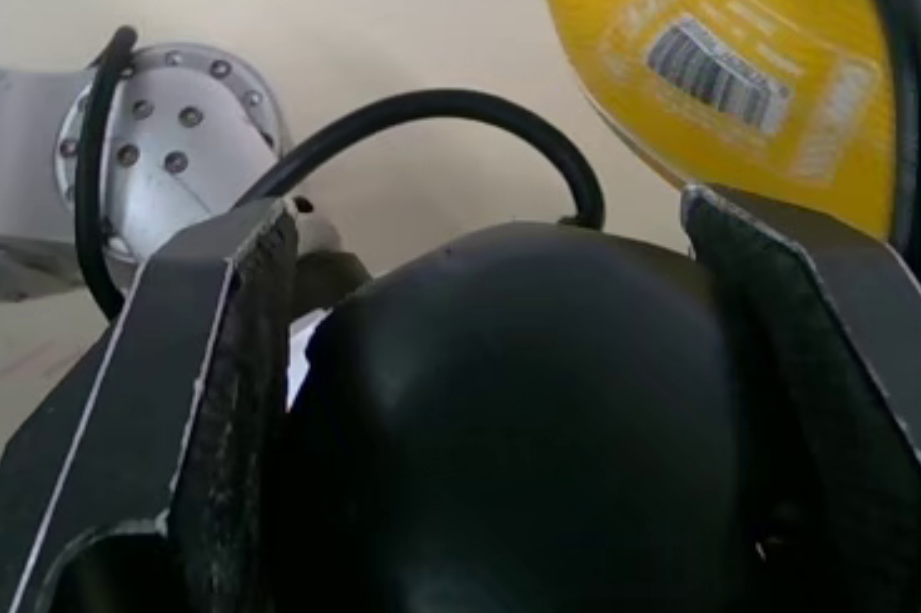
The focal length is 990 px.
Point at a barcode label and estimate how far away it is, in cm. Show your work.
Location: (686, 53)
Edges: (662, 37), (780, 125)
Apparent size = sqrt((780 - 662)^2 + (125 - 37)^2) = 147 px
Real size ≈ 3.2 cm
Distance from the camera = focal length * real size / apparent size = 990 * 3.2 / 147 = 21.6 cm
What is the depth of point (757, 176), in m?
0.212
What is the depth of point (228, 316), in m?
0.073
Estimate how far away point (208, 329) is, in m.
0.070
